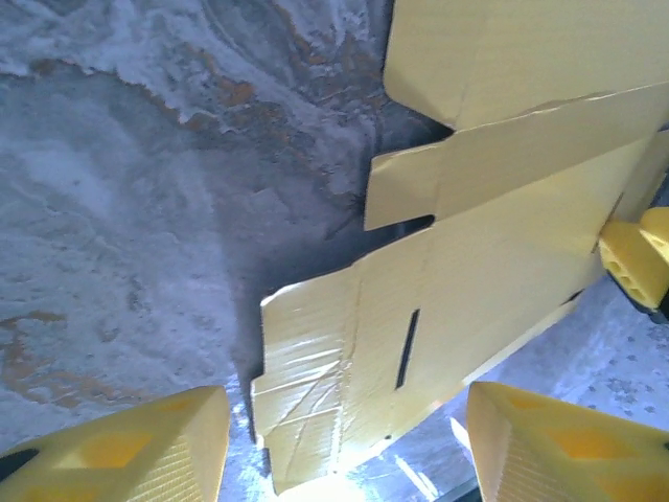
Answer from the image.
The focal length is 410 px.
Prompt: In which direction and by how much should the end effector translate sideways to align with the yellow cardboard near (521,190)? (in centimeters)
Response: right by 7.8 centimeters

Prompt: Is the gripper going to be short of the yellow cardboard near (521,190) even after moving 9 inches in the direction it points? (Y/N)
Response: N

